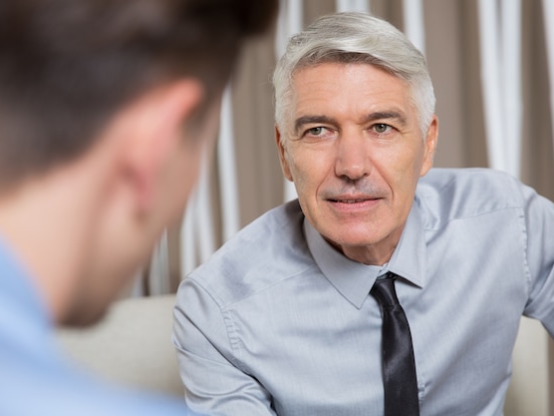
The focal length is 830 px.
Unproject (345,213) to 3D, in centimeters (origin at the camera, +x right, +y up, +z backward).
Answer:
(12, -1, -145)

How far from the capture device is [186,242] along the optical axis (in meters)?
2.59

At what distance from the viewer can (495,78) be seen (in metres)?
2.26

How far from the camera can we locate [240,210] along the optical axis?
2.52 m

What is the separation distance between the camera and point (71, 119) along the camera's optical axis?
0.51 meters

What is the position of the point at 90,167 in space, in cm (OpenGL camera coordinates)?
(-12, 3, -51)

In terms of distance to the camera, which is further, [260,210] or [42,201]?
[260,210]

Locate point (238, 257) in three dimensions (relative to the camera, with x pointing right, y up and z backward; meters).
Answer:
(-0.07, -0.09, -1.57)

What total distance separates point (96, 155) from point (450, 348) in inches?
45.5

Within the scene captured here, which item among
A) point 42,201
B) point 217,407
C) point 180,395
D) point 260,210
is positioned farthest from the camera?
point 260,210

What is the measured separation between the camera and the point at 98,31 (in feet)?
1.68

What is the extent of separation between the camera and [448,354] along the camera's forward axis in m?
1.54

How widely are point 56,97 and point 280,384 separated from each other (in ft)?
3.42

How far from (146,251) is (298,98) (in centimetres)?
99

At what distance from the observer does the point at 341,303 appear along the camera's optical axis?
152 cm

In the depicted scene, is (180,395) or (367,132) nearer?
(367,132)

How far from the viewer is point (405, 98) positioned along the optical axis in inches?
58.9

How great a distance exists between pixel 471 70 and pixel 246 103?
0.66 m

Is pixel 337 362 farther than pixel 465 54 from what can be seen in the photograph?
No

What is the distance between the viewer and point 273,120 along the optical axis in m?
2.47

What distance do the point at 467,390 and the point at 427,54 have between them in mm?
1063

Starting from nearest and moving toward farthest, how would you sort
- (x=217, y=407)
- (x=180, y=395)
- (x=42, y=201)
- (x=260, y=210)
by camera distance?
(x=42, y=201), (x=217, y=407), (x=180, y=395), (x=260, y=210)

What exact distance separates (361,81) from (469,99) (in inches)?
36.2
